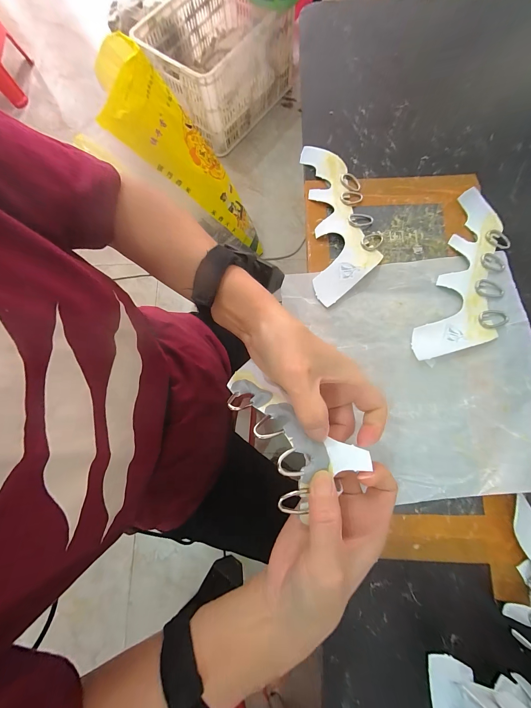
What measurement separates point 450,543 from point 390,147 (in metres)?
0.475

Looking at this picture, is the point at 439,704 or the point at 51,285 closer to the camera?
the point at 51,285

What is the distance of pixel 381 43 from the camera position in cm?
40.3

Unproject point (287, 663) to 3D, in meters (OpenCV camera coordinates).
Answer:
(0.015, 0.203, 0.173)

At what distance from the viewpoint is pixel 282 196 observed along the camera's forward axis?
119.2 cm

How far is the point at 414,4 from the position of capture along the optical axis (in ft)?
1.314

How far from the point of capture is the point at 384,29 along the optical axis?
1.341 feet

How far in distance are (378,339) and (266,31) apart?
62.36 inches

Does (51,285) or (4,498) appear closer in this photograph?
(4,498)

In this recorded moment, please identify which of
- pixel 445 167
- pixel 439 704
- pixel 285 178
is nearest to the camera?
pixel 439 704

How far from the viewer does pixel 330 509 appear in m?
0.169

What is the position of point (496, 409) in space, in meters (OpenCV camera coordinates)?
(0.247, 0.059, 0.282)

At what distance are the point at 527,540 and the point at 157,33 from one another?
6.217 ft

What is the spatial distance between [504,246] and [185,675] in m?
0.508

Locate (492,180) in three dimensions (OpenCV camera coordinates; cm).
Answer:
(29.1, -22.2, 33.8)

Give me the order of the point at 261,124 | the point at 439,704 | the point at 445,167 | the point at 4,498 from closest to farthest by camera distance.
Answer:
the point at 4,498, the point at 439,704, the point at 445,167, the point at 261,124

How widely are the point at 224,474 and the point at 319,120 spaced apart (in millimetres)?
580

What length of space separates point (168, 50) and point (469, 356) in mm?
1764

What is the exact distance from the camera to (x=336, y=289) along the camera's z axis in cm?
30.5

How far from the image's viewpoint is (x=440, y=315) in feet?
0.987

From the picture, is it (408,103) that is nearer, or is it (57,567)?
(57,567)

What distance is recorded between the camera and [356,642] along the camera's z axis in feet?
0.791

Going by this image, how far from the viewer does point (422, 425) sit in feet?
0.913
